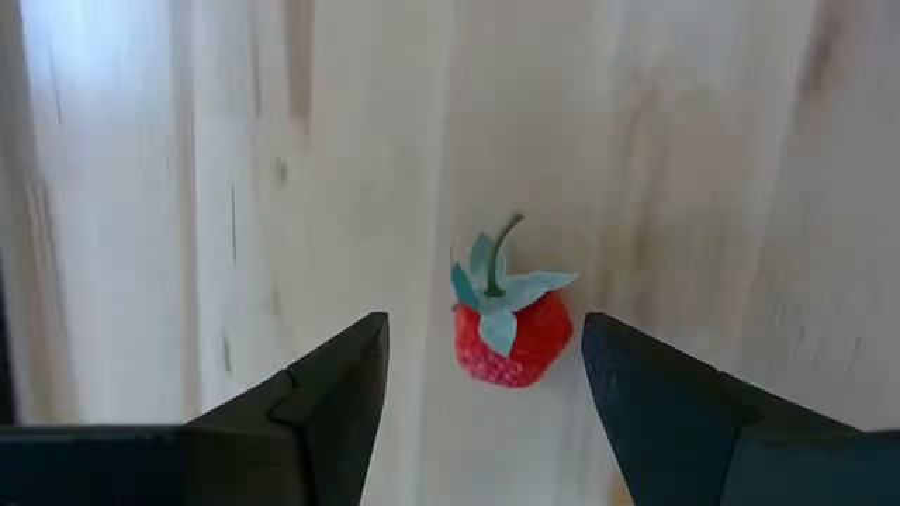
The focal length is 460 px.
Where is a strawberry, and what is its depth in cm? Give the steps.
Pixel: (513, 323)
Opposite edges: (470, 266), (552, 360)
Span in pixels = sqrt((552 - 470)**2 + (360 - 266)**2) = 125 px
True span ~ 3.6 cm
Depth = focal length * true span / span in pixels = 460 * 3.6 / 125 = 13.2 cm
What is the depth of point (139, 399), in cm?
18.8
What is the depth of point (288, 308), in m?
0.161
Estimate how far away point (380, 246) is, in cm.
14.8
